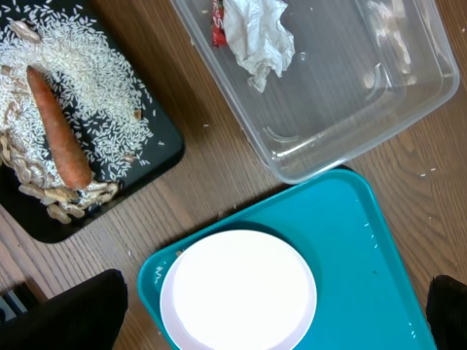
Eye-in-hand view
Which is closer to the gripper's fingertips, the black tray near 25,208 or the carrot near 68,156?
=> the carrot
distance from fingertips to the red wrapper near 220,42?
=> 11.4 in
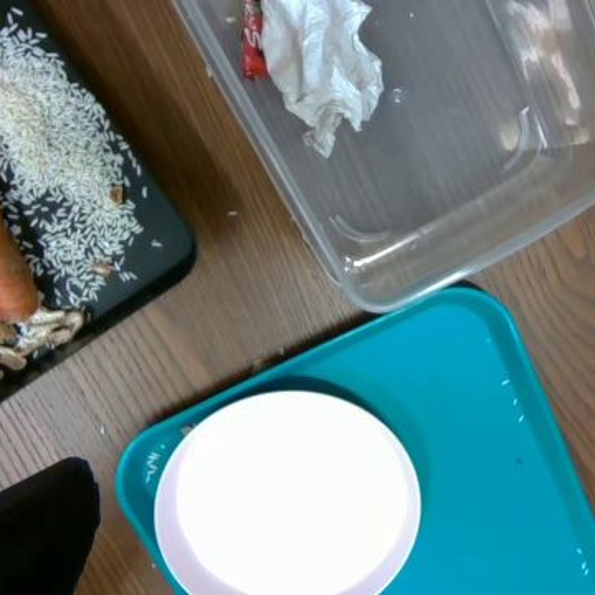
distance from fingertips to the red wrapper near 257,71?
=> 11.4 in
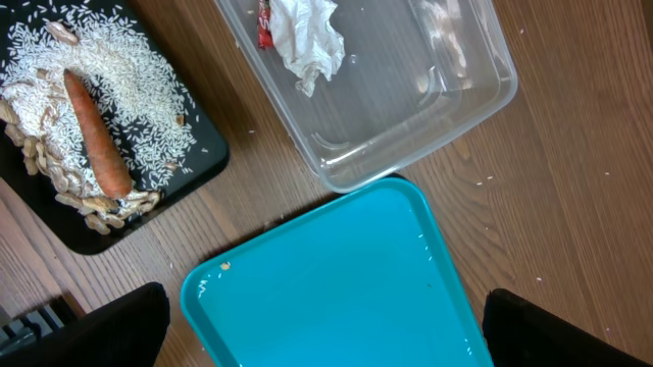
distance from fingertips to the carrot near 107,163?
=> 12.0 in
